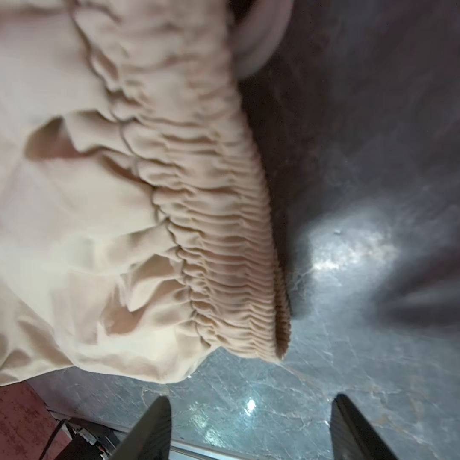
With the gripper as reference, the beige cloth @ (131,169) sits to the left.
The beige cloth @ (131,169) lies ahead of the gripper tips, along the gripper axis, by 3.1 cm.
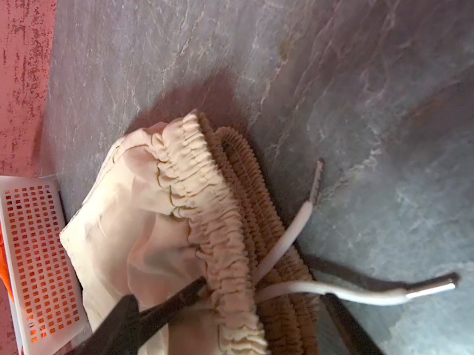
With the gripper as reference, the beige cloth @ (177,216) sits to the left.
The beige cloth @ (177,216) lies ahead of the gripper tips, along the gripper axis, by 8.2 cm.
